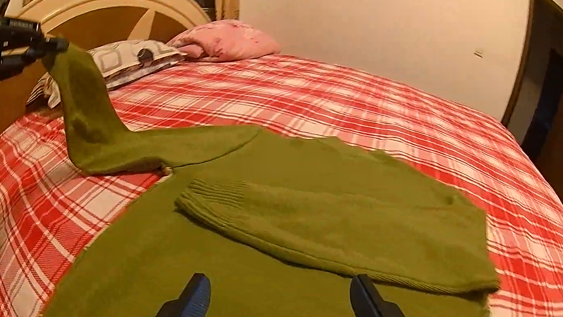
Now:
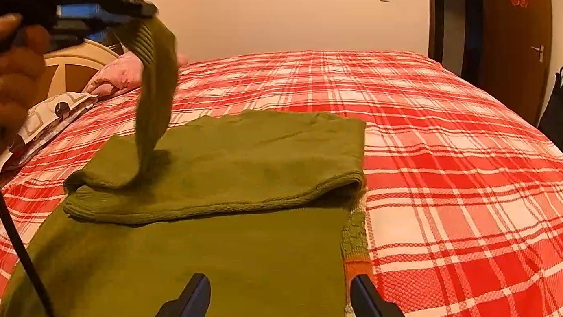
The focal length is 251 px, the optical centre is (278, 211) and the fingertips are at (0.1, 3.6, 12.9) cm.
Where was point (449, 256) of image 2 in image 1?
out of view
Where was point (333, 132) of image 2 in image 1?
[469, 220]
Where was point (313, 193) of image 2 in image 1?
[468, 287]
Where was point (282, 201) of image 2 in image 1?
[444, 288]
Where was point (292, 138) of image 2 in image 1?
[439, 214]
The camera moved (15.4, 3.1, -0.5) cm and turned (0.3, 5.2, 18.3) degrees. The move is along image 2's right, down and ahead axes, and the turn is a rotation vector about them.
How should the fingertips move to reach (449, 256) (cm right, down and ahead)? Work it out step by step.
In image 1: out of view, so can't triangulate
Depth by eye ~ 16.1 cm
Right of the camera ~ 13.3 cm
Down from the camera ~ 3.5 cm
Offset = (right, down, depth) - fingertips = (13.3, 3.5, 16.1) - (0.1, 3.6, 12.9) = (13.2, -0.1, 3.2) cm
Between the fingers? no
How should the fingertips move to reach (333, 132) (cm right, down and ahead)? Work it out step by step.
In image 1: (469, 220)
Lens distortion: too large to triangulate
Depth by eye ~ 29.8 cm
Right of the camera ~ 6.8 cm
Down from the camera ~ -9.8 cm
Offset = (right, down, depth) - fingertips = (6.8, -9.8, 29.8) - (0.1, 3.6, 12.9) = (6.7, -13.4, 16.9) cm
Between the fingers? no
